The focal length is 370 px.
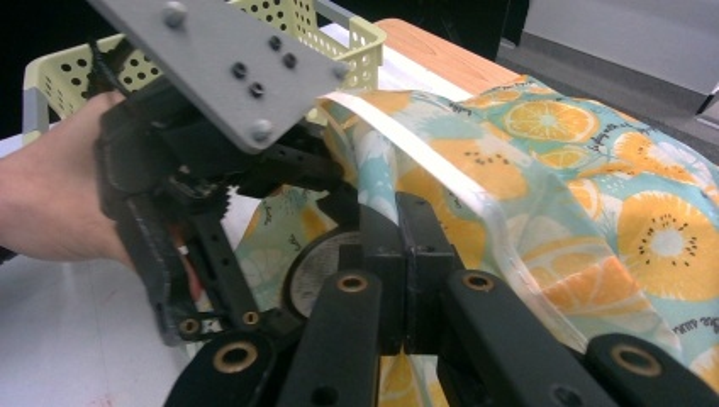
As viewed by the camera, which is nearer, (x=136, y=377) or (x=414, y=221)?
(x=414, y=221)

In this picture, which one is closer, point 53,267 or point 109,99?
point 109,99

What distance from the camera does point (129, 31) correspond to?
0.302 ft

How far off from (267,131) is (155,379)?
0.199m

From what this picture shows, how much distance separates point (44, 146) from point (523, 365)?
0.201 metres

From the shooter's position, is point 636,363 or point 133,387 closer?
point 636,363

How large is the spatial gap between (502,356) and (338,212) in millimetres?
145

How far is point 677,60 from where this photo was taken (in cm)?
120.0

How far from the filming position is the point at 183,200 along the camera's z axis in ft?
0.444

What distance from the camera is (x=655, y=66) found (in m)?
1.257

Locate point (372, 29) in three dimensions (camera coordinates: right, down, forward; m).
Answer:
(0.013, -0.164, 0.344)

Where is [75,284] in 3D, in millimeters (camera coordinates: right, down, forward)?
(-215, 61, 278)

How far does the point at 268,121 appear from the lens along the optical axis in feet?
0.374

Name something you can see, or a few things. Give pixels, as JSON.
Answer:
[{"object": "bag", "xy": [585, 178]}]

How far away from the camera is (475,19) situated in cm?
122.1

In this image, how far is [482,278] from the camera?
2.90 inches

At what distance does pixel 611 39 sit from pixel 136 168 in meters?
1.666

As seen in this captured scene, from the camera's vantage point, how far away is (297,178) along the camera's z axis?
17.4cm
